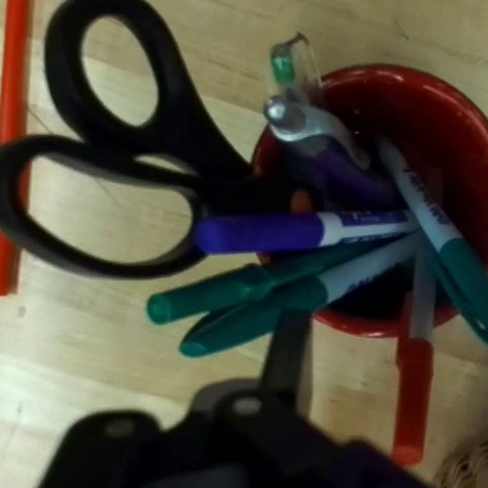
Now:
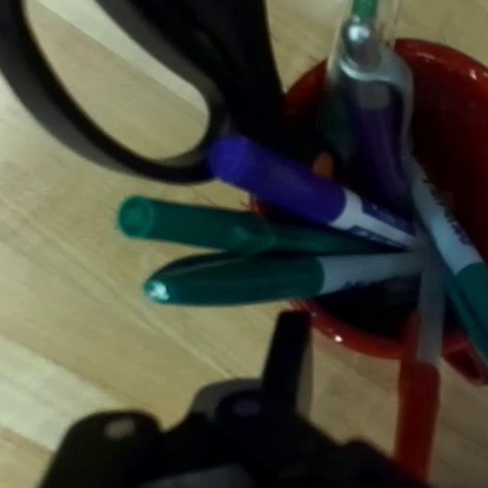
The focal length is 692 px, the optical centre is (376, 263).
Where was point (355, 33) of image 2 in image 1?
[273, 112]
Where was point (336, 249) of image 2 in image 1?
[332, 263]
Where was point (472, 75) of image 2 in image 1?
[409, 80]
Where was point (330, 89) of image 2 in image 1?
[282, 144]
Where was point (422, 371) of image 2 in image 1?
[416, 347]
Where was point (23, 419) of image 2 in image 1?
hidden
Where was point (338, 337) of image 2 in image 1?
[352, 331]
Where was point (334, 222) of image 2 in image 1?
[322, 243]
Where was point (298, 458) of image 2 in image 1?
on the gripper
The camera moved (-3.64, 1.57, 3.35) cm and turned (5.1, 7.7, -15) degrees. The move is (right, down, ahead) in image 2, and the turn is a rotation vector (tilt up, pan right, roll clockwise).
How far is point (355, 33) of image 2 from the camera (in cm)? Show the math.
In image 1: (273, 112)
Lens distortion: small
Corrected for the turn = (273, 112) rotated by (-5.1, -7.7, 15) degrees = (215, 138)
Parallax in x = 215 − 355 = -140 px
Pixels from centre = 215 − 376 = -161 px
Depth = (focal length × move right − pixels from centre × move ahead) ÷ parallax = (692 × (-3.64) − (-161) × 3.35) ÷ (-140) = (-2518.88 − (-539.35)) ÷ (-140) = -1979.53 ÷ (-140) = 14.1 cm
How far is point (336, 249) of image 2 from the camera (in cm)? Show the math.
In image 1: (332, 263)
Lens distortion: small
Corrected for the turn = (332, 263) rotated by (-5.1, -7.7, 15) degrees = (231, 301)
Parallax in x = 231 − 336 = -105 px
Pixels from centre = 231 − 376 = -145 px
Depth = (focal length × move right − pixels from centre × move ahead) ÷ parallax = (692 × (-3.64) − (-145) × 3.35) ÷ (-105) = (-2518.88 − (-485.75)) ÷ (-105) = -2033.13 ÷ (-105) = 19.4 cm
